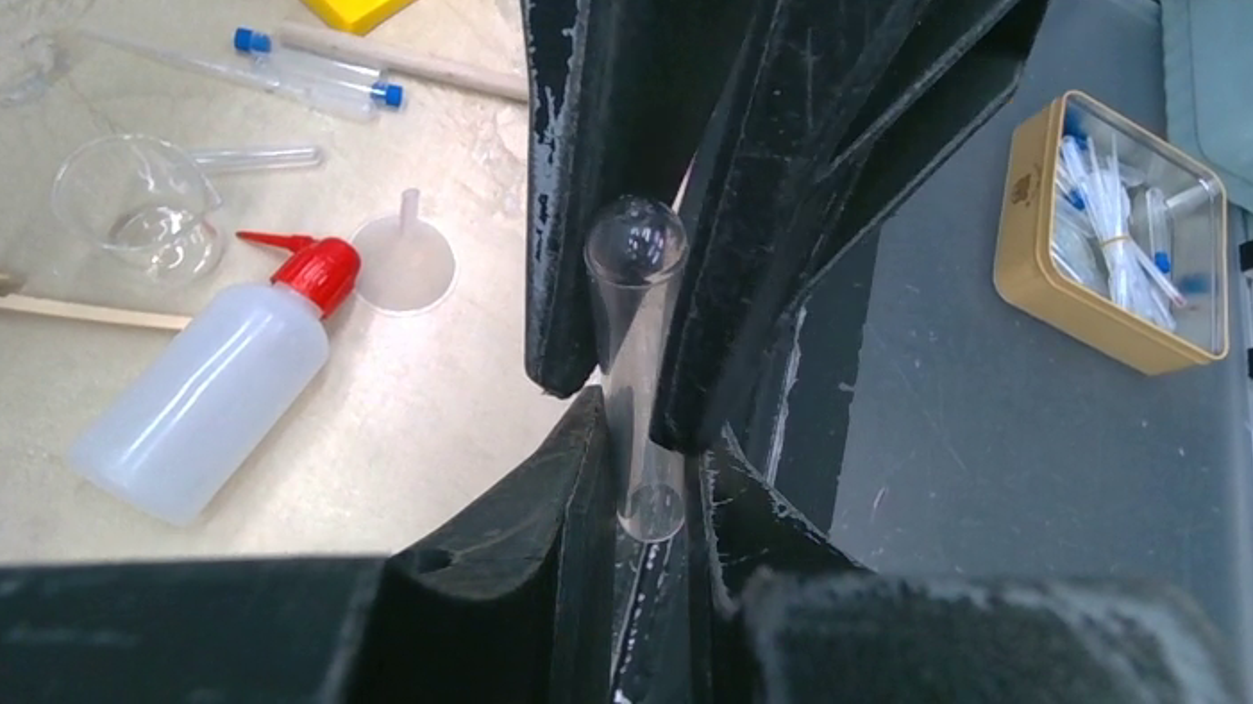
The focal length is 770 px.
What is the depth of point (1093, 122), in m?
0.654
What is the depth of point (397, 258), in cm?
44.5
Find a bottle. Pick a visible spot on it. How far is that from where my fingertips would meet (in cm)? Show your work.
Where the fingertips would meet: at (656, 406), depth ≈ 14.8 cm
Bottle: at (181, 427), depth ≈ 33.3 cm
Ahead = object depth - fingertip depth = 33.3 - 14.8 = 18.5 cm
Right of the fingertips ≈ -21.6 cm
Down from the fingertips ≈ 4.1 cm
Straight-line distance = sqrt(ahead^2 + right^2 + down^2) = sqrt(18.5^2 + (-21.6)^2 + 4.1^2) = 28.7 cm
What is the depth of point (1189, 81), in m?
0.750
